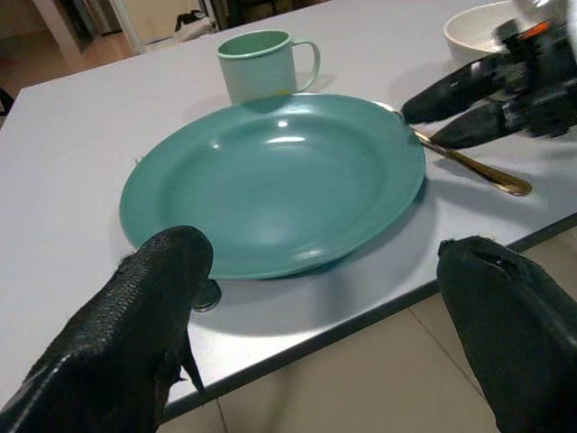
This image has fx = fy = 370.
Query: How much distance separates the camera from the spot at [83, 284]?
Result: about 272 mm
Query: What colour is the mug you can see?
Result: Pale green
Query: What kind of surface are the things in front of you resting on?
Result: They are on a white tabletop with a dark edge.
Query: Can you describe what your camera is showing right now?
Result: I see a teal plate on a table with a mug behind it, a utensil with a gold-coloured handle and part of a white bowl to the right, a second dark gripper reaching in near the plate, and my own black gripper fingers in the foreground.
